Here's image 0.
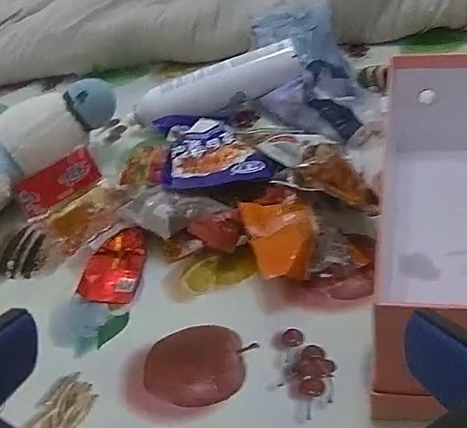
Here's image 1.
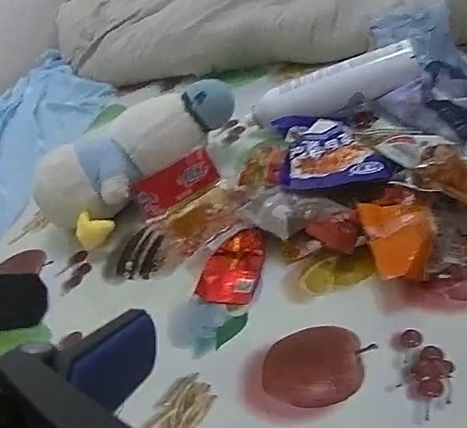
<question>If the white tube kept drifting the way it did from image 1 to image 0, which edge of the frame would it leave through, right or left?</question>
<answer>Left.</answer>
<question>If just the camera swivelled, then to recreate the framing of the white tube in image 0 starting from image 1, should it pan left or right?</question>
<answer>Right.</answer>
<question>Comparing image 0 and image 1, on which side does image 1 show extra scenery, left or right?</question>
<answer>Left.</answer>
